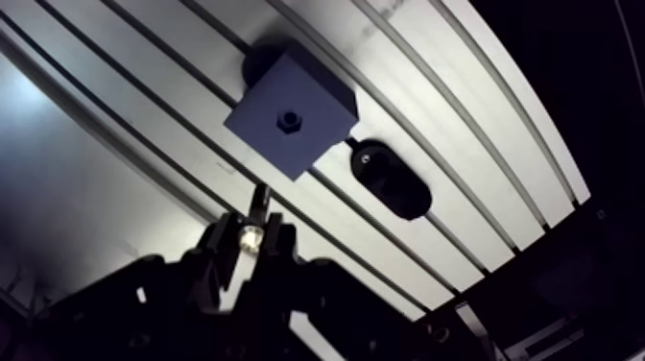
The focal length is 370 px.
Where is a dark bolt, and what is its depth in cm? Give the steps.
Position in the image: (290, 120)
Edges: (276, 122), (301, 122)
Size in pixels = 301 - 276 = 25 px
True size ≈ 1.9 cm
Depth = focal length × true size / size in pixels = 370 × 1.9 / 25 = 28.1 cm
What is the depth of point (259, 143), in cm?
28.1
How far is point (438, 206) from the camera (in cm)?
38.7
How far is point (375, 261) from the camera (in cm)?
43.3
